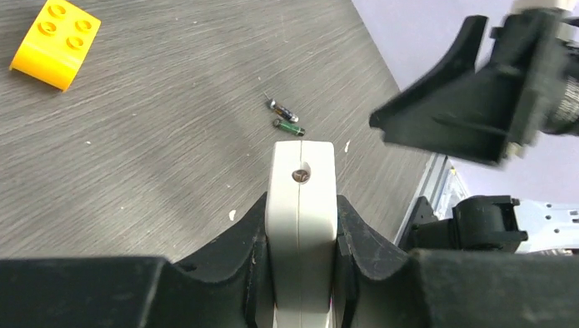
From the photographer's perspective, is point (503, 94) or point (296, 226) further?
point (503, 94)

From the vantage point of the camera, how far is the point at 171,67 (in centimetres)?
33.9

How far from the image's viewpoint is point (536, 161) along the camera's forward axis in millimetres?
687

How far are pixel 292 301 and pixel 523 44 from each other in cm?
20.5

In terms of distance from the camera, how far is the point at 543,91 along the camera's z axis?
0.208 m

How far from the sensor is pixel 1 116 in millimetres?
235

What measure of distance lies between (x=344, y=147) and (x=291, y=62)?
0.139m

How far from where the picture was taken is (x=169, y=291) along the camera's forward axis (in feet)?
0.137

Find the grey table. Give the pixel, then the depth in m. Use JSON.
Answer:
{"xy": [122, 156], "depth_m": 0.281}

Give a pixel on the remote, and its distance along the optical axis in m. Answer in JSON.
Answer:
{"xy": [301, 193], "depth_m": 0.100}

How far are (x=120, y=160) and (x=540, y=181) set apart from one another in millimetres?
767

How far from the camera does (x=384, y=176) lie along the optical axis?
0.560 meters

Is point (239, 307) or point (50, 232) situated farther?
point (50, 232)

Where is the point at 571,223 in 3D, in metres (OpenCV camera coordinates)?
(0.348, 0.074, 0.422)

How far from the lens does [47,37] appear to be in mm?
232

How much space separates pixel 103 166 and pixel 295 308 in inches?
8.35

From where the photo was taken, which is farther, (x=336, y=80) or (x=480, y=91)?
(x=336, y=80)

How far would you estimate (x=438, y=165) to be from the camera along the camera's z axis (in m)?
0.734

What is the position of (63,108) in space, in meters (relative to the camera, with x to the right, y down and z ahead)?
(-0.161, -0.040, 0.263)
